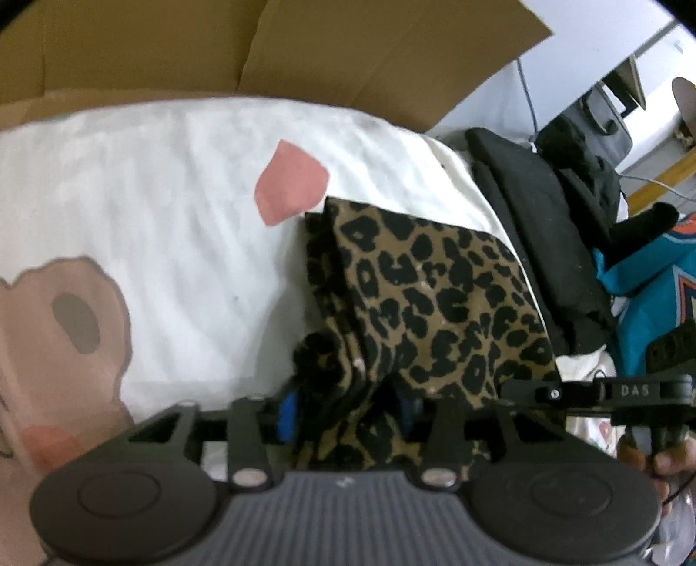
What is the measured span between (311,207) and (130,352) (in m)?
0.142

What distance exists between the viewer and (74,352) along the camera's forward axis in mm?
104

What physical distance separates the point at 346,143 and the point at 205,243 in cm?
15.6

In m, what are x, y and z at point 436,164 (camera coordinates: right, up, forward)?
(0.090, 0.141, 0.293)

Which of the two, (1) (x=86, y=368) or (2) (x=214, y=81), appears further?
(2) (x=214, y=81)

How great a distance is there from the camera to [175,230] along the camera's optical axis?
0.155 metres

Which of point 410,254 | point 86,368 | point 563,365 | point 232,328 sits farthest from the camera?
point 563,365

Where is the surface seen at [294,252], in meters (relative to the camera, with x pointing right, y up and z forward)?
(-0.030, 0.031, 0.186)

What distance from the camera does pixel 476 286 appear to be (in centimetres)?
20.4

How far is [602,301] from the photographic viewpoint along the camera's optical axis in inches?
13.81

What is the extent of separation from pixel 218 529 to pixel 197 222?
0.160 meters

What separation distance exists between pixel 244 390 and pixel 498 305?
0.172 meters

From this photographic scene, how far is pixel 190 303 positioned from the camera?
144mm

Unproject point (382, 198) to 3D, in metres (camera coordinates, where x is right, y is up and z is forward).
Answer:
(0.029, 0.084, 0.244)

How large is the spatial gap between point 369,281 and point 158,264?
0.109 meters

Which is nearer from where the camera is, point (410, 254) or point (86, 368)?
point (86, 368)

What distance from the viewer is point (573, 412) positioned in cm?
16.0

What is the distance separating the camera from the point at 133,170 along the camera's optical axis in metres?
0.153

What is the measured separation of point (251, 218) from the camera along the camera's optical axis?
0.182 meters

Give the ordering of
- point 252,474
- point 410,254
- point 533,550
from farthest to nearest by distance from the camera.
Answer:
1. point 410,254
2. point 252,474
3. point 533,550

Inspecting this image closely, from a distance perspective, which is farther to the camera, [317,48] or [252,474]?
[317,48]

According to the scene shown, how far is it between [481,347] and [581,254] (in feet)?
1.126

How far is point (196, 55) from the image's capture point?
0.190m
